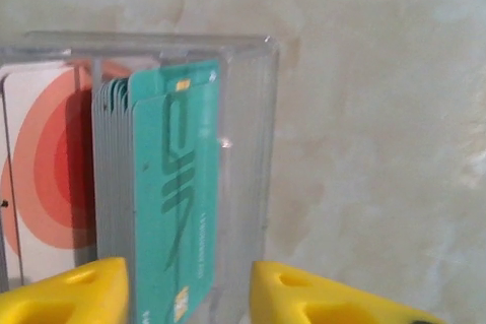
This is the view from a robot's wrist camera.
The straight-line distance between the gripper tips and the teal card located at (172,182) is 3 cm.
Looking through the camera, the red-and-white card located at (46,172) is about 10 cm away.
For the TCP to aim directly at the red-and-white card located at (46,172), the required in-plane correction is 4 cm to the left and 2 cm up.
